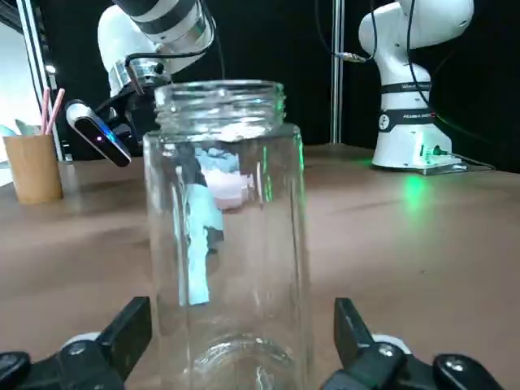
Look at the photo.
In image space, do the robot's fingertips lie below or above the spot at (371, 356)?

The robot's fingertips appear above the spot at (371, 356) in the photo.

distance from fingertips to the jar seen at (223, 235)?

I estimate 2.0 in.

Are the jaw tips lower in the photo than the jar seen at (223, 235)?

Yes.

